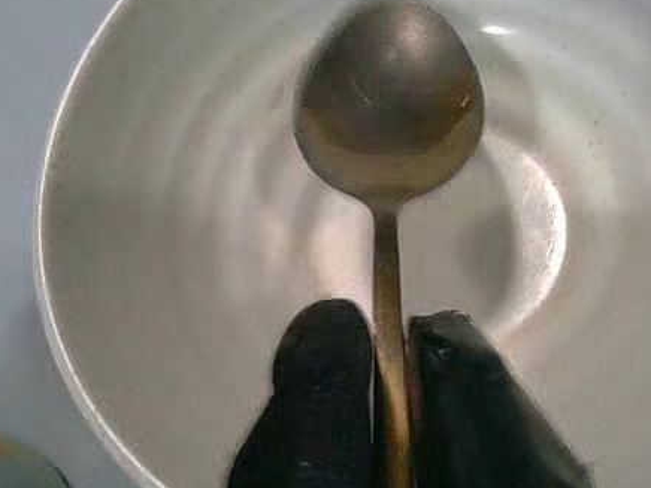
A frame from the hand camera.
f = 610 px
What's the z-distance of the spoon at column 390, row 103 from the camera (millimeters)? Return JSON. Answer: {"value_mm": 124}
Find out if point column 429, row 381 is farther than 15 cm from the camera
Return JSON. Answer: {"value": false}
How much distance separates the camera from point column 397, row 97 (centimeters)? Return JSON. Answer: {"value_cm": 12.4}
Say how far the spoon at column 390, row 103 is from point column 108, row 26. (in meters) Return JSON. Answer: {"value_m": 0.065}
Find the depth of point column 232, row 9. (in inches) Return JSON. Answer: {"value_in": 5.9}
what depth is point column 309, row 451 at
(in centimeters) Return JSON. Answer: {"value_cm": 6.2}
